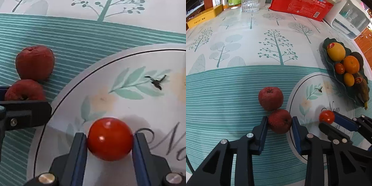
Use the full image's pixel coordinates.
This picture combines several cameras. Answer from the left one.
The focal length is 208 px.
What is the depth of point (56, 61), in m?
0.19
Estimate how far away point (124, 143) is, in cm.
11.4
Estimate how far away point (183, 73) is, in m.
0.16
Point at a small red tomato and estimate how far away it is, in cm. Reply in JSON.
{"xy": [110, 139], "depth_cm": 11.3}
